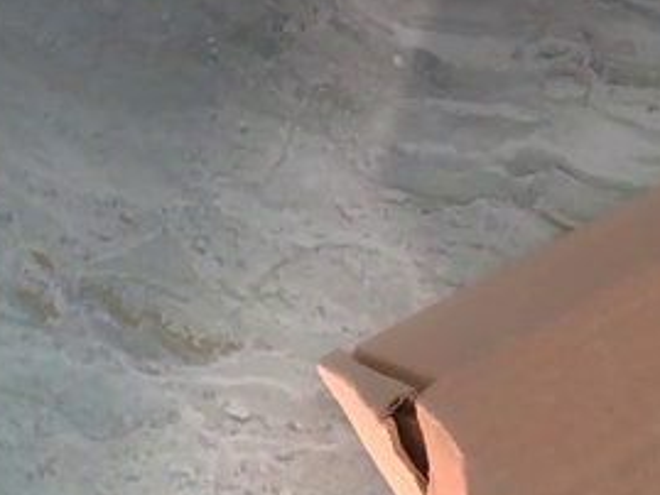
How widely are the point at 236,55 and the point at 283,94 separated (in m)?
0.013

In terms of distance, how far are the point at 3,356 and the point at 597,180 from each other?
0.449 feet

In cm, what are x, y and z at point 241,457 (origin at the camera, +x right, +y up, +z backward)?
(-1.9, -4.7, -21.8)

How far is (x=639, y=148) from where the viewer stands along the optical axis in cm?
21.9

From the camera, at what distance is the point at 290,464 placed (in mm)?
218

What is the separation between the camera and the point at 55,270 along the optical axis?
21.9 cm

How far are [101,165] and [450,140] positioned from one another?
3.00 inches

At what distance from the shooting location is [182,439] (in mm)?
218

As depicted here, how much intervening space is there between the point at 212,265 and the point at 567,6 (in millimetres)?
100

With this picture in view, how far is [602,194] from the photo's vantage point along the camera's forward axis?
0.219 metres

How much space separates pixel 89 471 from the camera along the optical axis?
21.8cm

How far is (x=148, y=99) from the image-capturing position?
220mm

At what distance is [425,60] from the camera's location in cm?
22.0

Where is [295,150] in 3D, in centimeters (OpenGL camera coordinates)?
(-0.7, 2.1, -21.9)

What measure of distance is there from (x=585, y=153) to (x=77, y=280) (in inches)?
4.59

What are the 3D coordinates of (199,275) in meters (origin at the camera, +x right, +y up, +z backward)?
(-0.028, -0.006, -0.219)

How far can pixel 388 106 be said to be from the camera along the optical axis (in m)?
0.220

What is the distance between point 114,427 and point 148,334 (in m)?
0.022
